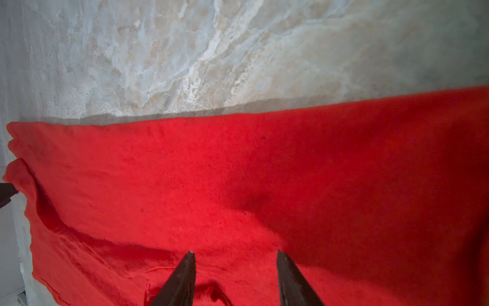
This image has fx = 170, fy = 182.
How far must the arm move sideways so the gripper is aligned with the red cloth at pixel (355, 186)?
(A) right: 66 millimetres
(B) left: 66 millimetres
(A)
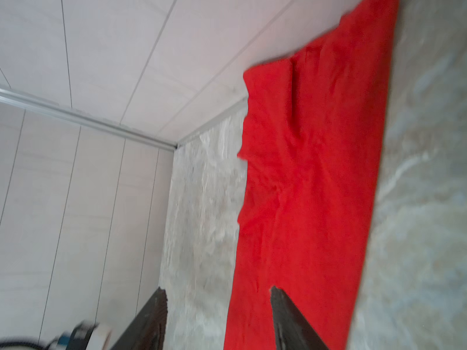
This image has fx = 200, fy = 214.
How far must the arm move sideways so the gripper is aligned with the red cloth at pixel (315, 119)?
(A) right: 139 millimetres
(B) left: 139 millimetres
(A)
